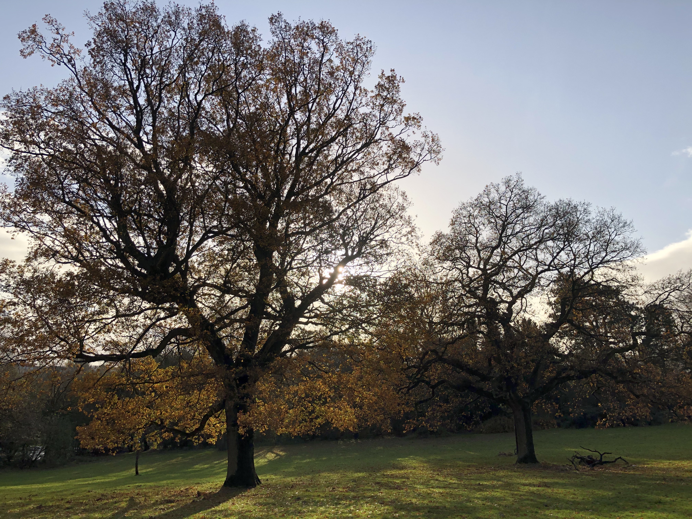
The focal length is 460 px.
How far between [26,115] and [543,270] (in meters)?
21.6

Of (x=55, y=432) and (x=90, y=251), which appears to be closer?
(x=90, y=251)

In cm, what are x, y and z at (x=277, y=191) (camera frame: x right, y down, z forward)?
(-246, -243, 1655)

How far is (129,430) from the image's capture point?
1440cm

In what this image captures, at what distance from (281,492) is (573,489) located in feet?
33.3

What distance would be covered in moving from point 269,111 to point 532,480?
17.7 meters

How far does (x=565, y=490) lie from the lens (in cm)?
1555

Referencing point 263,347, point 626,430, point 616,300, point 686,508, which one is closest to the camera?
point 686,508

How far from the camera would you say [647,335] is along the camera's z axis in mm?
19641

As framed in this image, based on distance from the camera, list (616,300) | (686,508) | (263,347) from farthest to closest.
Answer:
(616,300), (263,347), (686,508)

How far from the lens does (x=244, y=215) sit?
1520cm

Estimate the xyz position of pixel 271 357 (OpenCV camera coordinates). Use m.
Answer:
(-2.62, 3.42, 16.16)

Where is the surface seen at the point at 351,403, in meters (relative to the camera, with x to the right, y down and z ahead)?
(0.23, 5.76, 18.48)

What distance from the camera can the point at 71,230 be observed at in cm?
1313

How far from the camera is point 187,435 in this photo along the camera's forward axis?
632 inches

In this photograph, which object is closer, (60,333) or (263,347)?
(60,333)

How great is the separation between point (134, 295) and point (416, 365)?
12.7 m

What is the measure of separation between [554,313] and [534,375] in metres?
3.28

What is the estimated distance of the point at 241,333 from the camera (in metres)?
17.2

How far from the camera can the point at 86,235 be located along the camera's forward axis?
44.0ft

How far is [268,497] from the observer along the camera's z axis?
1510 cm

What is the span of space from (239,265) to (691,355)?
61.9 ft

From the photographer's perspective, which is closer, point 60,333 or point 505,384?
point 60,333
